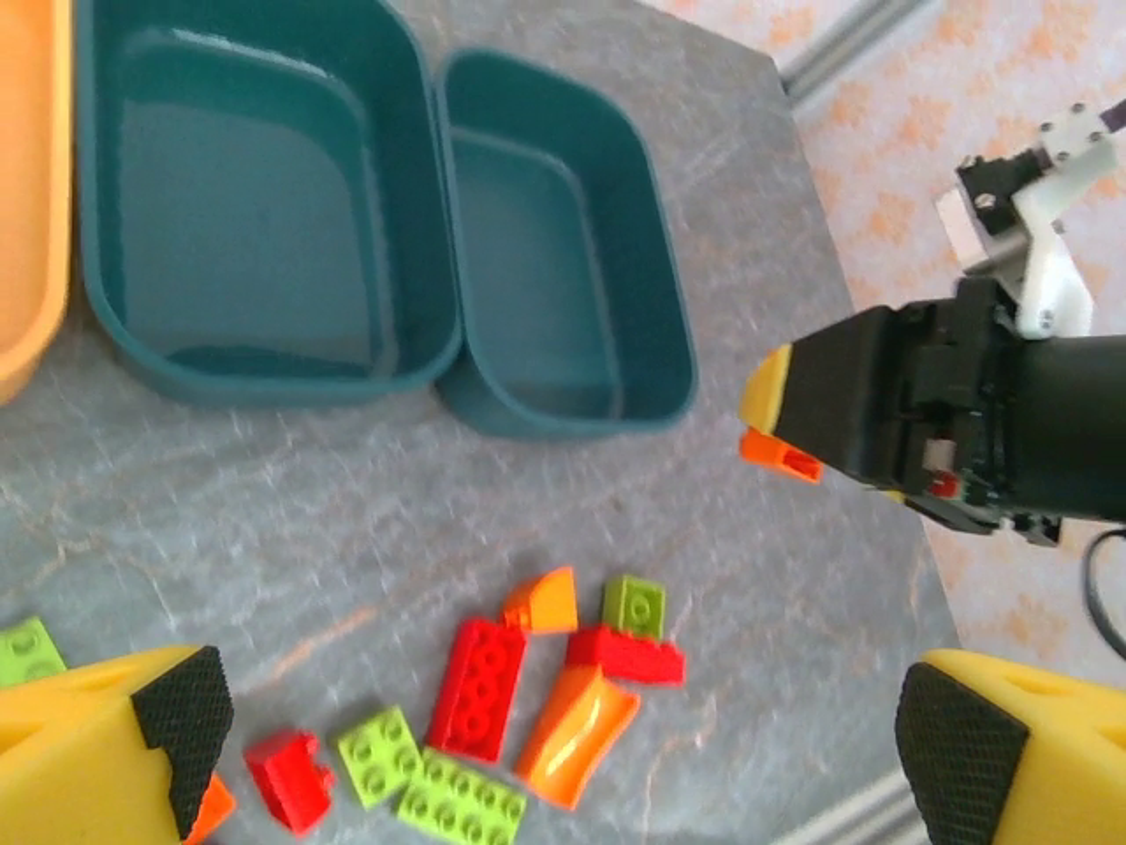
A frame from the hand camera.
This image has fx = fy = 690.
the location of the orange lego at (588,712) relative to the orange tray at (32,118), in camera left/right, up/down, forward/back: 10in to the right, 12in down and 2in forward
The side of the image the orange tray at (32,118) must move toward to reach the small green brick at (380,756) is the right.
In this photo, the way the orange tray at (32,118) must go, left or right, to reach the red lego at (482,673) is right.
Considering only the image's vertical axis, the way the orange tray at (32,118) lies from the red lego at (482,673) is up.
